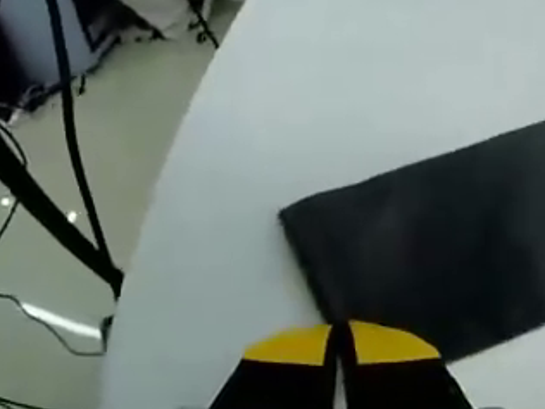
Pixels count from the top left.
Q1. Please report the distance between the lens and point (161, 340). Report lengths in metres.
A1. 0.144 m

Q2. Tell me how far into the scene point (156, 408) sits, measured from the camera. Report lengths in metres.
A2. 0.128 m

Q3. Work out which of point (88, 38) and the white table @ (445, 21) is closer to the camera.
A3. The white table @ (445, 21)

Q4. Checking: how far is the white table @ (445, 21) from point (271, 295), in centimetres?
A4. 25.9 cm

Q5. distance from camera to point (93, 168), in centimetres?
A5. 133.6 cm

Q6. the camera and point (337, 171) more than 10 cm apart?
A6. Yes

